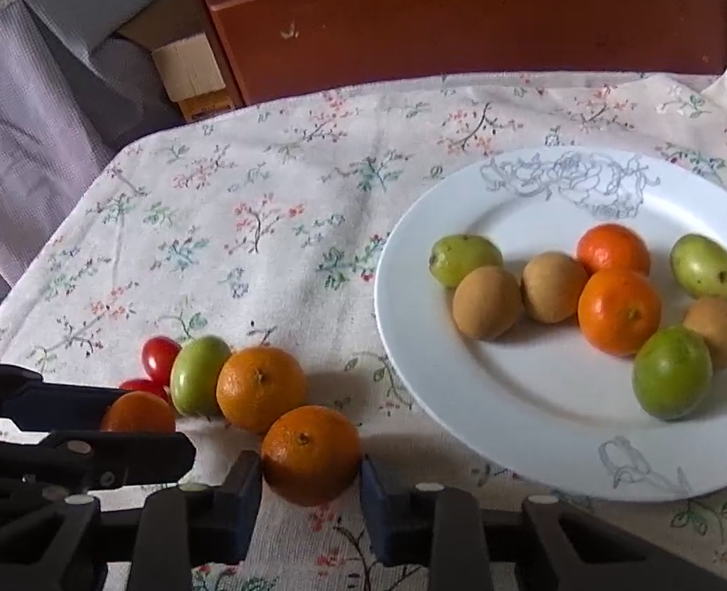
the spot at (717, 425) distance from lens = 0.150 m.
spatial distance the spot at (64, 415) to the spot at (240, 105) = 0.337 m.
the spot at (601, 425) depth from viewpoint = 0.165 m.
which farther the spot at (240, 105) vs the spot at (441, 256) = The spot at (240, 105).
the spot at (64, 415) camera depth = 0.166 m.
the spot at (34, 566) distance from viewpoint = 0.054 m.
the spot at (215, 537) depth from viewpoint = 0.091 m.
